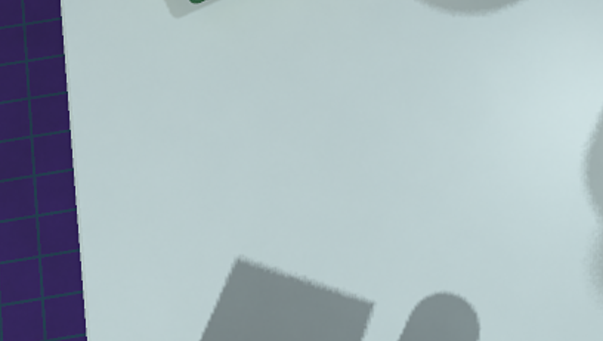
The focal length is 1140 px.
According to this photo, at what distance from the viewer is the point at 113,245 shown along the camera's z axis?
1.608ft

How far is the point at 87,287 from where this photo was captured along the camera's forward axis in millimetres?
487

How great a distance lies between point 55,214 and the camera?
123.6 centimetres

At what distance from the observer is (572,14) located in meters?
0.495

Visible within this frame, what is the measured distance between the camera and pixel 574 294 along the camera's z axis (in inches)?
18.30
